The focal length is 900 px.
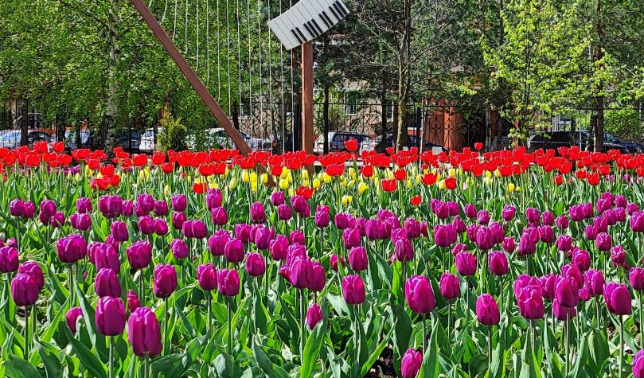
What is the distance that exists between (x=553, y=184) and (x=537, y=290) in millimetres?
4406

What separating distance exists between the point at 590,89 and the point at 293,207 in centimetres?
1517

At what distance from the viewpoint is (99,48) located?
16696mm

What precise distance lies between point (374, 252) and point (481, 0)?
20123 mm

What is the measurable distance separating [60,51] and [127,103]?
5.19 feet

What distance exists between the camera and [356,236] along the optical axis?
11.8 feet

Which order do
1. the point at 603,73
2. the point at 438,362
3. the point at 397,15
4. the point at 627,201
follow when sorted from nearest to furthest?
the point at 438,362 → the point at 627,201 → the point at 603,73 → the point at 397,15

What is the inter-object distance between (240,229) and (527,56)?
55.6 feet

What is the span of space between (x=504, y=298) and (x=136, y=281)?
148 centimetres

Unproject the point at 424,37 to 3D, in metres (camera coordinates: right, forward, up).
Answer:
(2.44, 21.19, 3.59)

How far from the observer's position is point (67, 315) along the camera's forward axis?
2.95m

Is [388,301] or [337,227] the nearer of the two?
[388,301]

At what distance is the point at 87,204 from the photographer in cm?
528

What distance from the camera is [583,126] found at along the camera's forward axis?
21050 millimetres

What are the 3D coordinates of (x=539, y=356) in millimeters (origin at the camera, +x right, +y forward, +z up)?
(644, 2662, -497)

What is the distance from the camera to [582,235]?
473 centimetres

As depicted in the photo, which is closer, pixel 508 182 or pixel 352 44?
pixel 508 182

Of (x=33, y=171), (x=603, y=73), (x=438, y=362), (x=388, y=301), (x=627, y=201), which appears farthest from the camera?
(x=603, y=73)

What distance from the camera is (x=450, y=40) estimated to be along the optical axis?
21.4 meters

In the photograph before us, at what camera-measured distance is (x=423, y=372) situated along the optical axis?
7.81 ft

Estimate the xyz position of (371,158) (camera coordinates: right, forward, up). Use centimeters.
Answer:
(38, 688, 23)

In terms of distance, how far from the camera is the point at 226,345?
2813 millimetres

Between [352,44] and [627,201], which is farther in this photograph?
[352,44]
